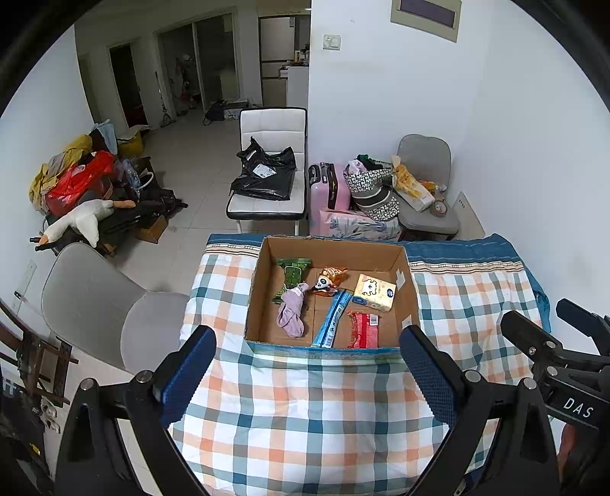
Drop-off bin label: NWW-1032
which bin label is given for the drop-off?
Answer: NWW-1032
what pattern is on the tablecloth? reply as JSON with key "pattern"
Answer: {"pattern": "checkered"}
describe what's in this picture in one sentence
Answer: Robot arms reach over a cloth-covered table holding an open cardboard box of small packaged items and a bit of cloth, with chairs, bags and piled clothes in the room behind.
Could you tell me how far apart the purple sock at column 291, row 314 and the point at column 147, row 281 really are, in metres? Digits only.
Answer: 1.443
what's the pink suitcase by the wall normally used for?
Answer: carrying belongings when travelling
